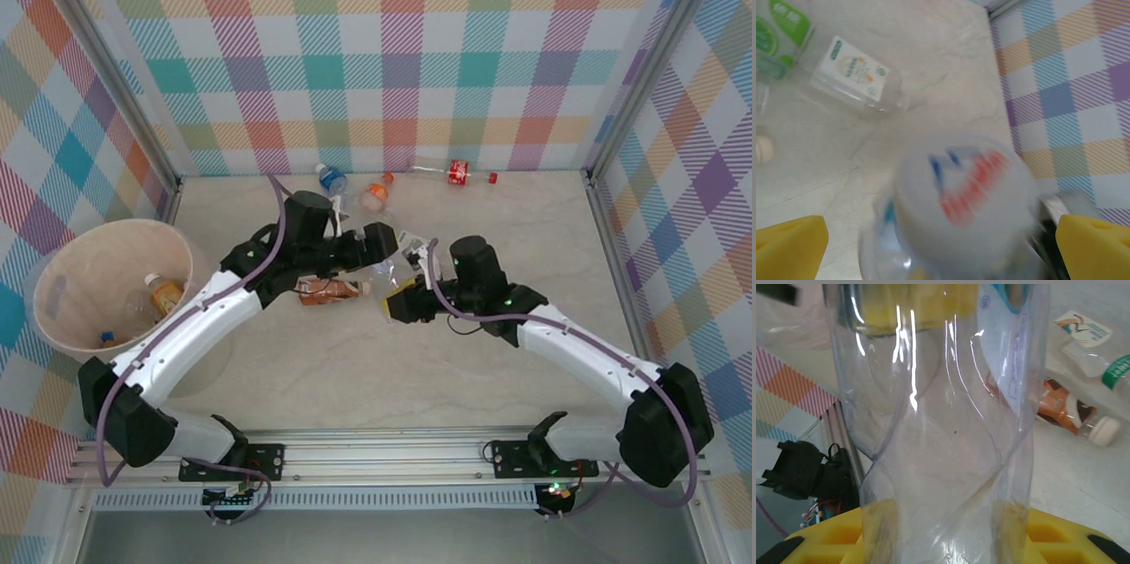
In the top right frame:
Is the green-labelled bottle at x=782, y=29 within a radius of 500 millimetres around the gripper fingertips? Write 1 for yes and 0 for no.
1
